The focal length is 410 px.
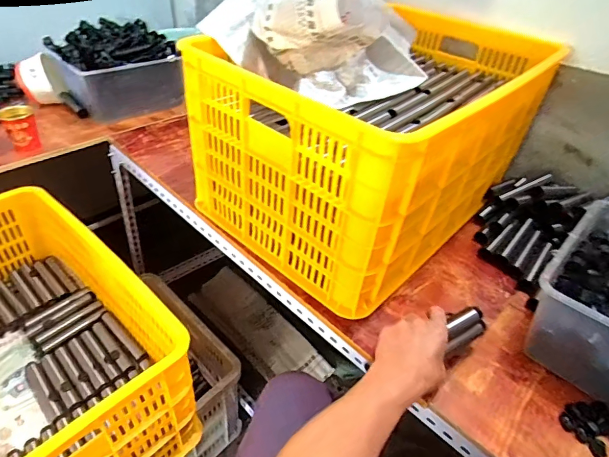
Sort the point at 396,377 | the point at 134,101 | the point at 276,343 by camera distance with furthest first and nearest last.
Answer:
the point at 276,343 → the point at 134,101 → the point at 396,377

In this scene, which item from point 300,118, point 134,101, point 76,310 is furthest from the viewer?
point 134,101

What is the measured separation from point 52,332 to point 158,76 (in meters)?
0.666

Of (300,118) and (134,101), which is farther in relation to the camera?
(134,101)

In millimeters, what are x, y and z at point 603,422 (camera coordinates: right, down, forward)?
(376, 244, 525)

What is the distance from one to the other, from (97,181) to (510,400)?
1.015 meters

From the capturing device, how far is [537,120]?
2.679 ft

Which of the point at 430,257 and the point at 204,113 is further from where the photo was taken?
the point at 430,257

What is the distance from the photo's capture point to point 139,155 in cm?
92.0

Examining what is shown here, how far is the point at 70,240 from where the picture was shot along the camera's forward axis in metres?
0.867

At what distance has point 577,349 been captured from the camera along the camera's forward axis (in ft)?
1.757

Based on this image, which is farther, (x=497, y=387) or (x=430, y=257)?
(x=430, y=257)

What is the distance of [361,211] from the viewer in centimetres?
50.4

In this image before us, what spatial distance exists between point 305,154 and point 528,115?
50.7cm

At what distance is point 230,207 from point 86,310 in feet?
1.428

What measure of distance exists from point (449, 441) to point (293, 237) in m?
0.351

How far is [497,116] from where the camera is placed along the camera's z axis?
619 mm

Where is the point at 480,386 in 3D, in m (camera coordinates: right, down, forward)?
(0.237, 0.214, 0.556)

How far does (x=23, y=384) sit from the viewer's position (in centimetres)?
74.6

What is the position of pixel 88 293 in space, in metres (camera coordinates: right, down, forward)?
(-0.490, 0.146, 0.901)

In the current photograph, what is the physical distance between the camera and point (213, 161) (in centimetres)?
68.6

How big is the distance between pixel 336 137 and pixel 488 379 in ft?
1.291

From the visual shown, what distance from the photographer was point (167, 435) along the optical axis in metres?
0.705
